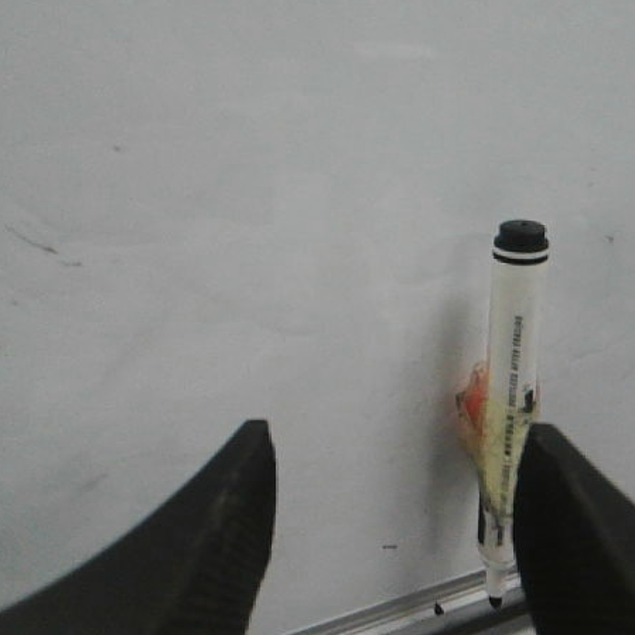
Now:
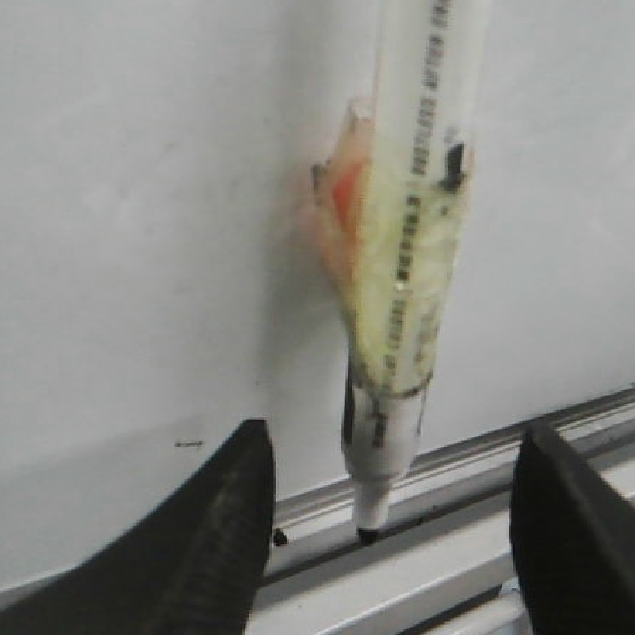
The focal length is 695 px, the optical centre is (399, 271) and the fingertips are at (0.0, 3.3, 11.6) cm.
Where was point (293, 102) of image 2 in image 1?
[446, 366]
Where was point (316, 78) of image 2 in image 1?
[457, 354]
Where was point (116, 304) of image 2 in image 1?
[364, 470]
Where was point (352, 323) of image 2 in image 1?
[482, 477]
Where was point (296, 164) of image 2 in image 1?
[447, 394]
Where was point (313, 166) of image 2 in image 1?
[456, 394]
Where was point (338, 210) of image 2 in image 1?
[471, 419]
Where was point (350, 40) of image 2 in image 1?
[473, 335]
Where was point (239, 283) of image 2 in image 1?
[419, 455]
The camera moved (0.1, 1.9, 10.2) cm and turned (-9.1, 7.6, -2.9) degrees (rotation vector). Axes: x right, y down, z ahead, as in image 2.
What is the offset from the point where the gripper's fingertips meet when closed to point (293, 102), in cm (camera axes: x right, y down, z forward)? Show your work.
Same point in image 1: (446, 366)
Lens distortion: small
Corrected for the turn = (446, 366) rotated by (9.1, -7.6, 2.9) degrees = (351, 255)
Parallax in y = 255 - 102 = 153 px
Pixels from centre = 255 - 271 = -16 px
Depth = (focal length * move down - pixels from centre * move ahead) / parallax = (695 * 1.9 - (-16) * 10.2) / 153 = (1320.5 - (-163.2)) / 153 = 1483.7 / 153 = 9.7 cm
Right of the camera = (x - centre x) * depth / focal length = (293 - 399) * 9.7 / 695 = -1.5 cm
Down from the camera = (y - centre y) * depth / focal length = (102 - 271) * 9.7 / 695 = -2.4 cm
From the fingertips = (right, down, depth) - fingertips = (-1.5, -2.4, 9.7) - (0.0, 3.3, 11.6) = (-1.5, -5.7, -1.9) cm
If I closed now, would that point be between the fingertips? no
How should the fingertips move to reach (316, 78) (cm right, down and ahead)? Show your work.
Same point in image 1: (457, 354)
Lens distortion: small
Corrected for the turn = (457, 354) rotated by (9.1, -7.6, 2.9) degrees = (363, 244)
Parallax in y = 244 - 78 = 166 px
Pixels from centre = 244 - 271 = -27 px
Depth = (focal length * move down - pixels from centre * move ahead) / parallax = (695 * 1.9 - (-27) * 10.2) / 166 = (1320.5 - (-275.4)) / 166 = 1595.9 / 166 = 9.6 cm
Right of the camera = (x - centre x) * depth / focal length = (316 - 399) * 9.6 / 695 = -1.1 cm
Down from the camera = (y - centre y) * depth / focal length = (78 - 271) * 9.6 / 695 = -2.7 cm
From the fingertips = (right, down, depth) - fingertips = (-1.1, -2.7, 9.6) - (0.0, 3.3, 11.6) = (-1.1, -6.0, -2.0) cm
If I closed now, would that point be between the fingertips? no
